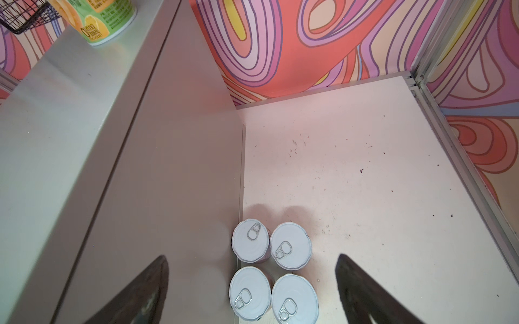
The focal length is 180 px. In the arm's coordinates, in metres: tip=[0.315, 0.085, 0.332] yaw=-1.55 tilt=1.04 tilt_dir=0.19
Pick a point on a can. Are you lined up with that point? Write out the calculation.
Can: at (294, 301)
Where the gripper would land if lowered straight down: (289, 274)
Gap right in the picture ~ 0.003 m
Gap up in the picture ~ -0.036 m
Picture right, in the arm's axes = (cos(yaw), sin(yaw)) = (cos(-1.55), sin(-1.55)) = (0.021, -1.000)
Picture up, in the arm's axes = (-sin(yaw), cos(yaw)) = (1.000, 0.021)
Move = gap right * picture right + gap up * picture up = 0.003 * (0.021, -1.000) + (-0.036) * (1.000, 0.021) = (-0.036, -0.004) m
New position = tip + move = (0.315, 0.085) + (-0.036, -0.004) = (0.279, 0.081) m
Distance to move = sqrt((-0.036)**2 + (-0.004)**2) = 0.036 m
Lined up (within 0.02 m)? 0.036 >= 0.02, so no
